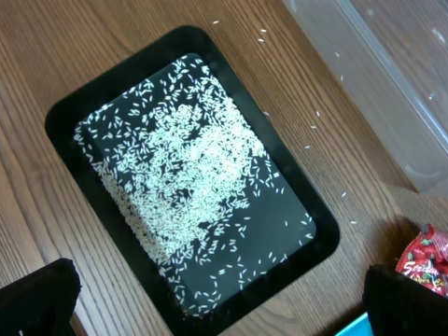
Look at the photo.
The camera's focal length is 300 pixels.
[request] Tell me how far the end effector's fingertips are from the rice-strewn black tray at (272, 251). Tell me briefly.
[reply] Approximately 239 millimeters.
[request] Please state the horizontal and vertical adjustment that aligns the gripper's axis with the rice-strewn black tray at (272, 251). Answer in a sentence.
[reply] Move 53 millimeters right and 148 millimeters down.
